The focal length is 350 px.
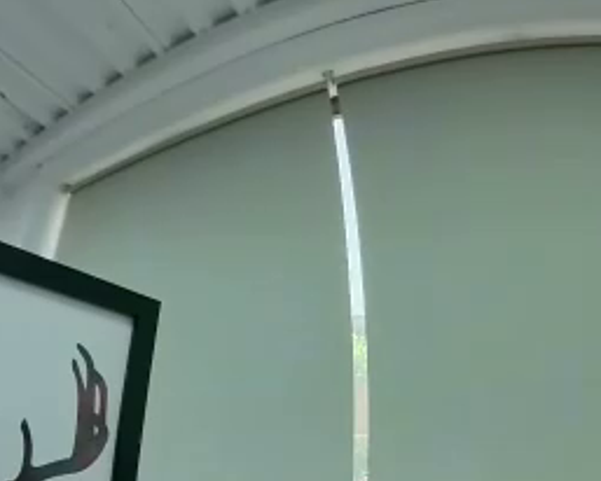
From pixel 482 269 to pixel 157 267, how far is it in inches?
51.03

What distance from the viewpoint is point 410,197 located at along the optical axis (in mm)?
1305

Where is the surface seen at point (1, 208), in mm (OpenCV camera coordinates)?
(-2241, -368, 2134)

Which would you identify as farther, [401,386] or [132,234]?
[132,234]

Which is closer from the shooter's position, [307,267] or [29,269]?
[29,269]

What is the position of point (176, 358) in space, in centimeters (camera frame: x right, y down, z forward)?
(-48.3, 46.1, 127.4)

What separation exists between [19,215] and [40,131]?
2.119 ft

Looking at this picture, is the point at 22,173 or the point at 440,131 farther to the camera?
the point at 22,173

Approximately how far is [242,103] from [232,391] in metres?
1.388

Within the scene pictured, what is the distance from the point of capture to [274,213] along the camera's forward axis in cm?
145.4

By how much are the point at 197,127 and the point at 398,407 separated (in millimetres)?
1648

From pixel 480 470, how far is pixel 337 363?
1.734 ft

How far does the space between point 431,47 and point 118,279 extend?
180.7 cm

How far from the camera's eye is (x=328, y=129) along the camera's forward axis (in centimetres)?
158.0

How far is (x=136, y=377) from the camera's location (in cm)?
19.5

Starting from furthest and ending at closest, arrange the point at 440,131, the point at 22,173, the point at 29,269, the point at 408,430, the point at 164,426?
the point at 22,173
the point at 440,131
the point at 164,426
the point at 408,430
the point at 29,269

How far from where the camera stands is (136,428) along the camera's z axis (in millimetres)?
183

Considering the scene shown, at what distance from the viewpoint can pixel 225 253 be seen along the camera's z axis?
1440 millimetres

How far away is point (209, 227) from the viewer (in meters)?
1.535

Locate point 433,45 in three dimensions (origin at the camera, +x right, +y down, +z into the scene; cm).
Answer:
(60.2, -86.3, 154.3)

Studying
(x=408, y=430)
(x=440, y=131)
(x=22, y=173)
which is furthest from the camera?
(x=22, y=173)

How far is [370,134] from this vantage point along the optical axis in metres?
1.496

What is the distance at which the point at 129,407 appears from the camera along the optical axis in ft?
0.602
